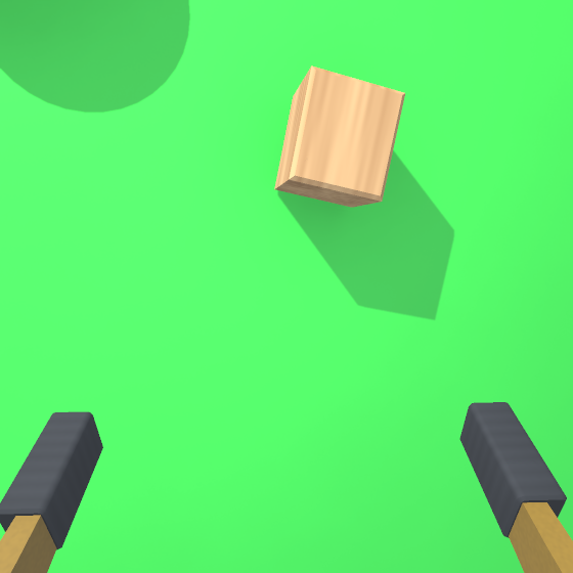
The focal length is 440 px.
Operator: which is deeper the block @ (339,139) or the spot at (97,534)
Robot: spot at (97,534)
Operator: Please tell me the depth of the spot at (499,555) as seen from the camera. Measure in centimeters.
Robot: 20.2
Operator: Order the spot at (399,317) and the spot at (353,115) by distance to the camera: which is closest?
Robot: spot at (353,115)
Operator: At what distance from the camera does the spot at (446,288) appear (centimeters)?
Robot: 18.3
